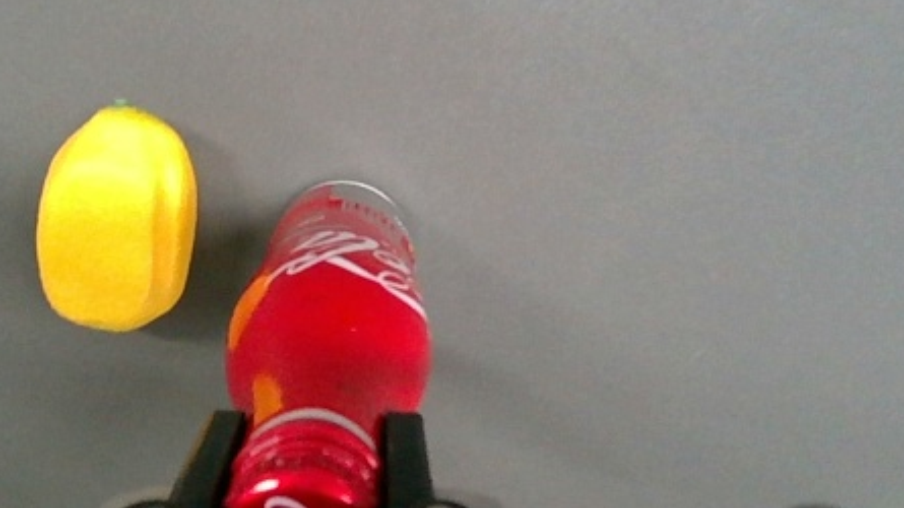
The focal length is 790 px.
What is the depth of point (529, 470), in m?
0.322
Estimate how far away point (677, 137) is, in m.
0.299
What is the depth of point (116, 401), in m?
0.312
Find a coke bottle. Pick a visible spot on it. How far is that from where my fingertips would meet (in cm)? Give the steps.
Where the fingertips would meet: at (303, 457), depth ≈ 15.5 cm
Coke bottle: at (328, 344), depth ≈ 15.2 cm
Forward = object depth - fingertip depth = 15.2 - 15.5 = -0.3 cm
Right of the fingertips ≈ 0.5 cm
Down from the fingertips ≈ -2.3 cm
Distance = √(forward² + right² + down²) = √((-0.3)² + 0.5² + (-2.3)²) = 2.4 cm
